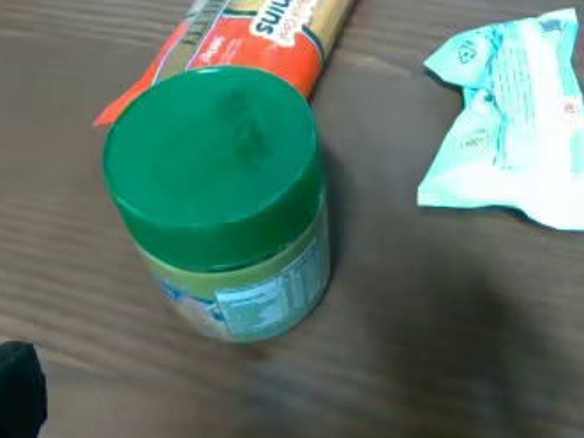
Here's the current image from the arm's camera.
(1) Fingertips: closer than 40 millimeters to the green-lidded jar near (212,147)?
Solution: No.
